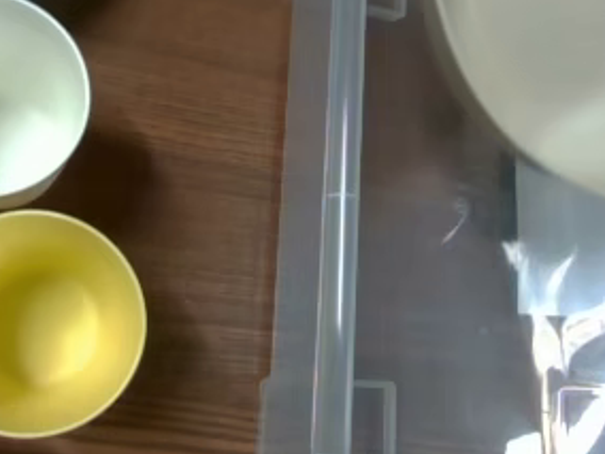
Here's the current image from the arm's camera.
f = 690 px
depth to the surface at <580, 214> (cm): 41.3
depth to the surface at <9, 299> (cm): 30.4
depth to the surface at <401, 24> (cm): 39.4
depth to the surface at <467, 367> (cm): 37.4
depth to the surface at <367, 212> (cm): 37.1
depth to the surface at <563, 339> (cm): 39.6
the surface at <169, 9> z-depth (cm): 35.6
